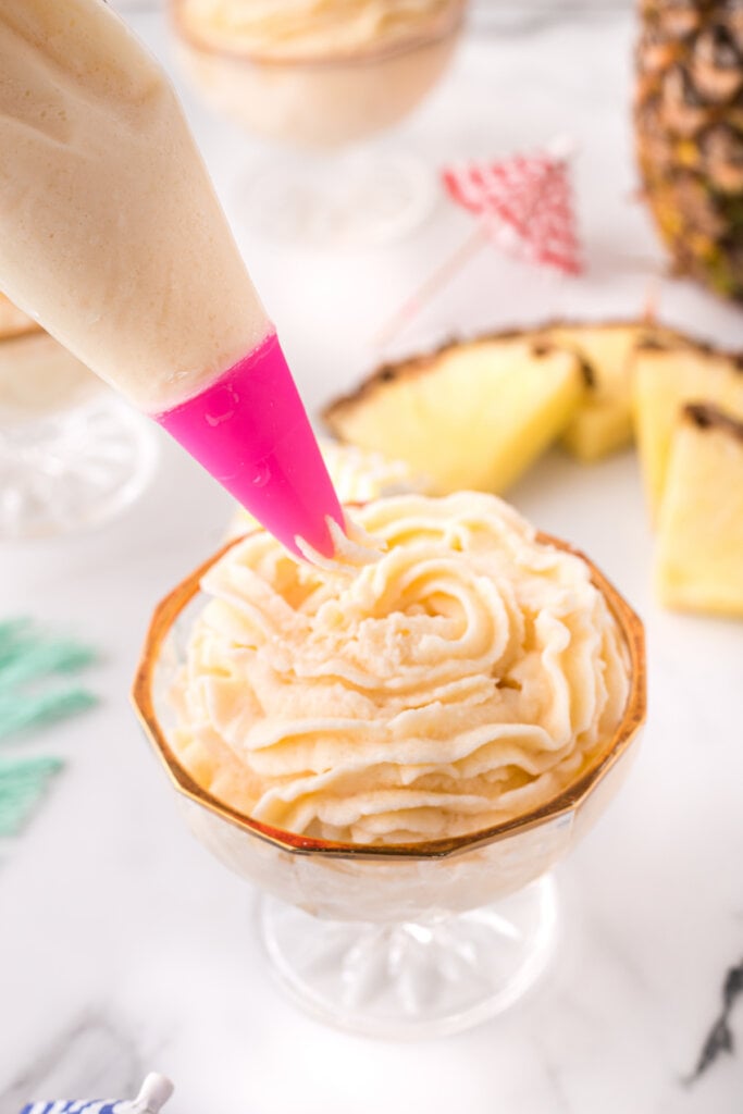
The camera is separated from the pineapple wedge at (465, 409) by 51.5cm.
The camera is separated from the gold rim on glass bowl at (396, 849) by 34.6cm.
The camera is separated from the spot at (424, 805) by 35.3cm.
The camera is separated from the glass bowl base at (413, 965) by 41.6cm.
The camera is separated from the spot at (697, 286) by 59.1cm.
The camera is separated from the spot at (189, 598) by 40.4cm.
